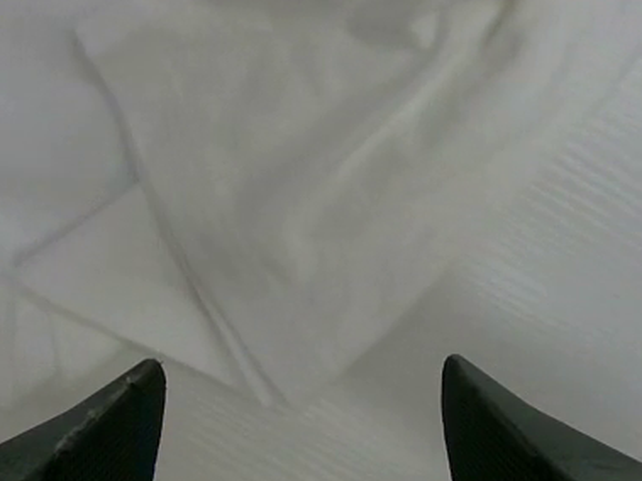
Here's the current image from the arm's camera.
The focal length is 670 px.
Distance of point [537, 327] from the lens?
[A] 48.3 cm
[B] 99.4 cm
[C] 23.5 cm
[C]
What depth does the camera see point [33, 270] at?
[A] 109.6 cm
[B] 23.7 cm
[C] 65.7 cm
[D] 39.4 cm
[B]
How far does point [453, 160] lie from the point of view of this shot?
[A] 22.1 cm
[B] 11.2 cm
[A]
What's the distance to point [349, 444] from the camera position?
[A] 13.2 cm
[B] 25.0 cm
[B]
